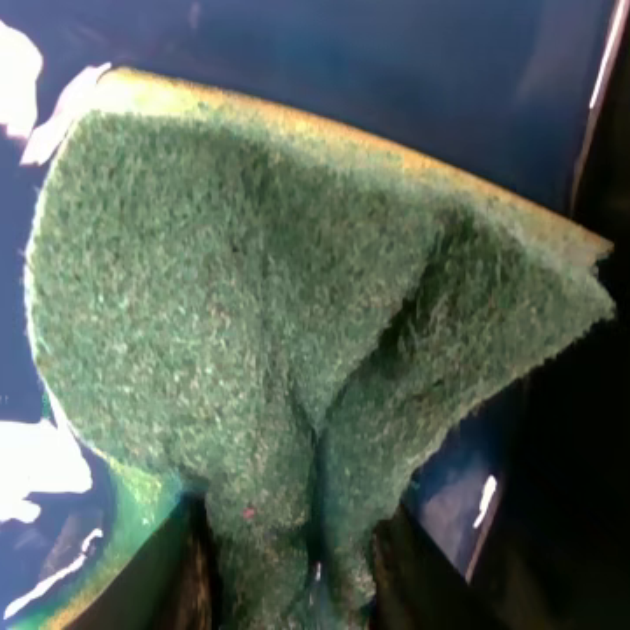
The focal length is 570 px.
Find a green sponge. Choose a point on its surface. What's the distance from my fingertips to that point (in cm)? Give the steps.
Where the fingertips would meet: at (288, 517), depth ≈ 9.5 cm
Green sponge: at (293, 333), depth ≈ 8.0 cm
Ahead = object depth - fingertip depth = 8.0 - 9.5 = -1.5 cm
Right of the fingertips ≈ 0.1 cm
Down from the fingertips ≈ -3.1 cm
Total distance = sqrt(ahead^2 + right^2 + down^2) = sqrt((-1.5)^2 + 0.1^2 + (-3.1)^2) = 3.4 cm
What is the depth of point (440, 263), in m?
0.08
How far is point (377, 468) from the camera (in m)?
0.08
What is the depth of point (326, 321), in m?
0.08
